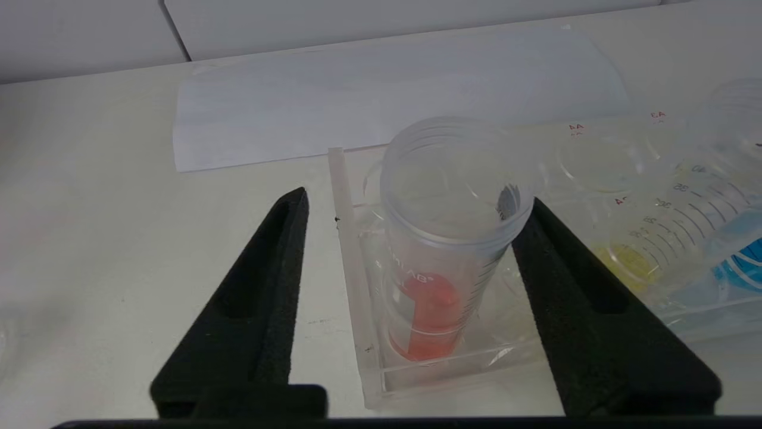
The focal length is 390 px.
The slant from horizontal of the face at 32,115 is 0 deg.
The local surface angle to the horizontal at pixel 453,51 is 1 deg.
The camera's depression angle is 58 deg.
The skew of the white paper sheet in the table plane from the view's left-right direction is 10 deg.
